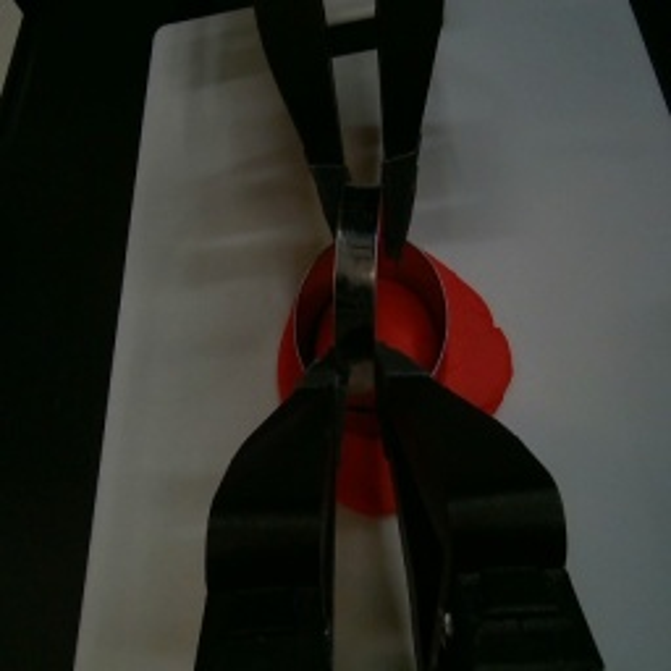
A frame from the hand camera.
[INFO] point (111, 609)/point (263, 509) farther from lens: Point (111, 609).
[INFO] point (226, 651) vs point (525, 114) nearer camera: Point (226, 651).
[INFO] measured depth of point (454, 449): 9 cm.
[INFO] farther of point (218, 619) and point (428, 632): Point (428, 632).
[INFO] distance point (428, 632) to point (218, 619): 6 cm.
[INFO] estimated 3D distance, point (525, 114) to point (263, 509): 18 cm.
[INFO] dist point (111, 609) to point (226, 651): 11 cm.
